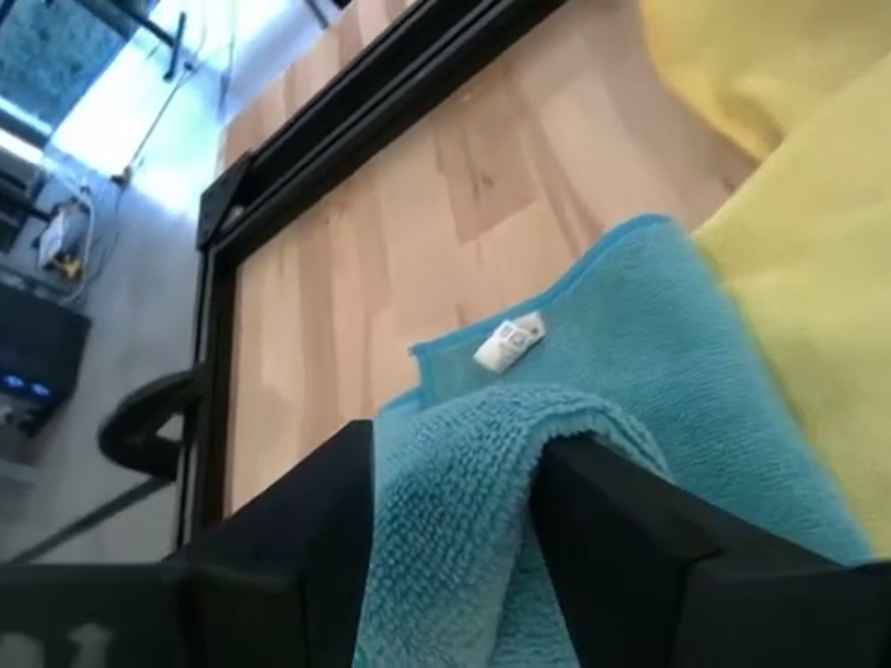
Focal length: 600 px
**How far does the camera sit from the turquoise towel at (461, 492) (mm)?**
94 millimetres

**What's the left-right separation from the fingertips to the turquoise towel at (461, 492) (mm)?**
right: 1 millimetre

